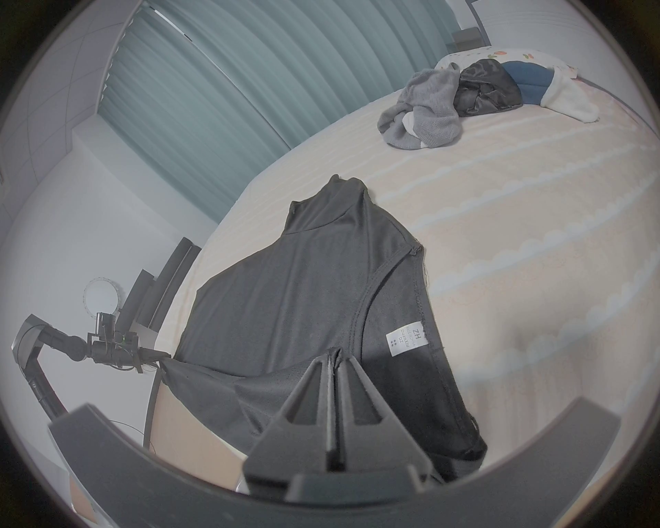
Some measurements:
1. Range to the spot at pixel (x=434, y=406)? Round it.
9cm
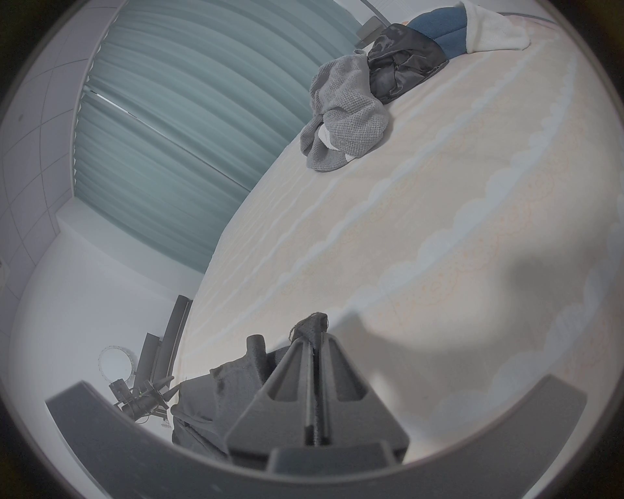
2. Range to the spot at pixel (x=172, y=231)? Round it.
174cm
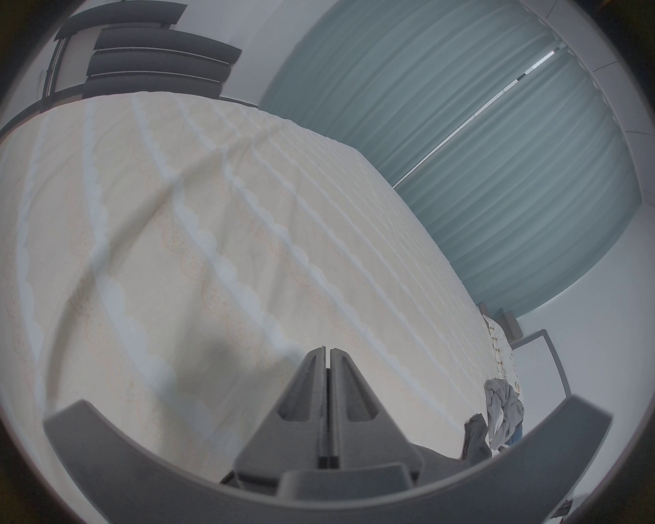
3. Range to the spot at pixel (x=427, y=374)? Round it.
22cm
